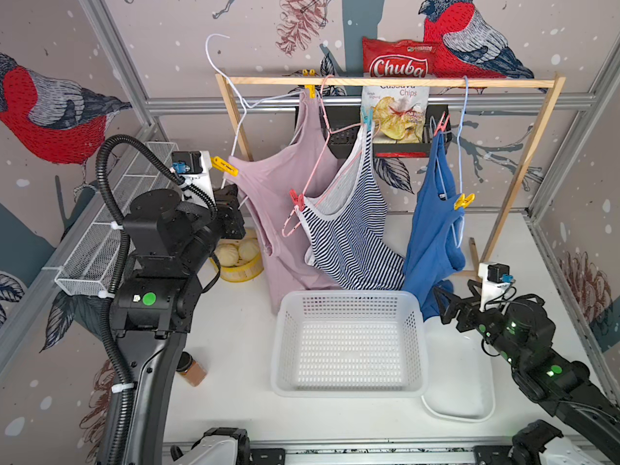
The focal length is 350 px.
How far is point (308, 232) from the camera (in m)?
0.75
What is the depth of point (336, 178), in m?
0.80
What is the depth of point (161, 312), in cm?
40.9
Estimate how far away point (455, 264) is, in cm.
79.3
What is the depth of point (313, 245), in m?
0.78
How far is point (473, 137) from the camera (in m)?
1.09
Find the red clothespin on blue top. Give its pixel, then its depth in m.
(442, 125), 0.799 m
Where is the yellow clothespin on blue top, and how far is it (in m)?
(464, 201), 0.636 m
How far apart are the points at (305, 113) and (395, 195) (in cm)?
57.4
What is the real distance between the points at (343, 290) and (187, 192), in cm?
52.0
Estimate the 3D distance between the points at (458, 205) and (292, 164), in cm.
36.5
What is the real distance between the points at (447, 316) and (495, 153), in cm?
69.0
